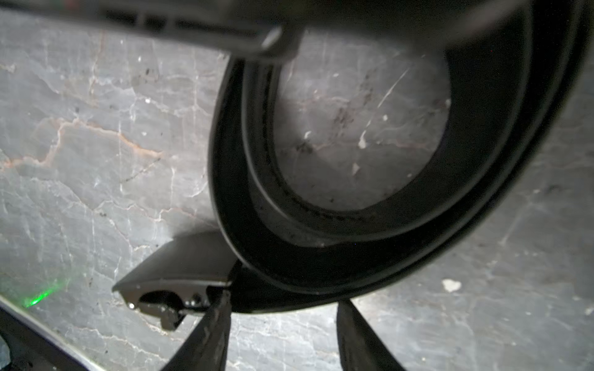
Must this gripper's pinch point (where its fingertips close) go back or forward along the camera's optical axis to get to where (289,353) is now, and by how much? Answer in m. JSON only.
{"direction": "forward", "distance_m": 0.041}

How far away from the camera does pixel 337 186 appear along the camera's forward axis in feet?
0.36

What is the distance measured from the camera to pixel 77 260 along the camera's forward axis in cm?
16.2

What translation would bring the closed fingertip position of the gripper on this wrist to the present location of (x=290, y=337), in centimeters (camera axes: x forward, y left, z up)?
(3.8, -0.1, -4.0)

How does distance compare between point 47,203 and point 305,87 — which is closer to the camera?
point 305,87

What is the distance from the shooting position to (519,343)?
0.11 meters

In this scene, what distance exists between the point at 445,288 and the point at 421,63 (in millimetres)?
106

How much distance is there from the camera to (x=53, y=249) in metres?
0.17

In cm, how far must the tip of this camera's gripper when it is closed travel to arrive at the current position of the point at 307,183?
5.6

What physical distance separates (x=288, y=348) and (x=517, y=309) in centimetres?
12.6

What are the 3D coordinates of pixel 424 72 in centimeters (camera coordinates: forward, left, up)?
(9.4, -6.2, 4.8)

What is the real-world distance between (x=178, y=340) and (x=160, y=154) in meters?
0.13

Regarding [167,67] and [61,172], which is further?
[61,172]

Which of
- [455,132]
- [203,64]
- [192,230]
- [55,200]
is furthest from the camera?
[55,200]

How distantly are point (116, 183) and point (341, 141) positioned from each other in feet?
0.49

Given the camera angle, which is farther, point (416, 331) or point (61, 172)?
point (61, 172)

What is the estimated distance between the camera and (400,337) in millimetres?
119

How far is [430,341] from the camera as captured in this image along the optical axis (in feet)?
0.38

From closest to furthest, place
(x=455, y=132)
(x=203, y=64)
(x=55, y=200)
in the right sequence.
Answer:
(x=455, y=132)
(x=203, y=64)
(x=55, y=200)

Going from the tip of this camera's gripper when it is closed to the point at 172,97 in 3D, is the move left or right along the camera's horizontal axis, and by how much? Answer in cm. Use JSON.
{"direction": "left", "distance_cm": 6.8}

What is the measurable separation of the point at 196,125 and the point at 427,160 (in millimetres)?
125

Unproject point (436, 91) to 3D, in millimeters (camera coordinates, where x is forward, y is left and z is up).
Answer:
(95, -68, 40)

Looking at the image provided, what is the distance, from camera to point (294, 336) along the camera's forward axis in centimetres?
13.3

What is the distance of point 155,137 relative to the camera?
0.423 feet

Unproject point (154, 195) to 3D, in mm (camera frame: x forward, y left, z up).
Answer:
(137, 88, -6)

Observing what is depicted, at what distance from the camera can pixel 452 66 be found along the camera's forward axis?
91 millimetres

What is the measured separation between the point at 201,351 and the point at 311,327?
0.09 metres
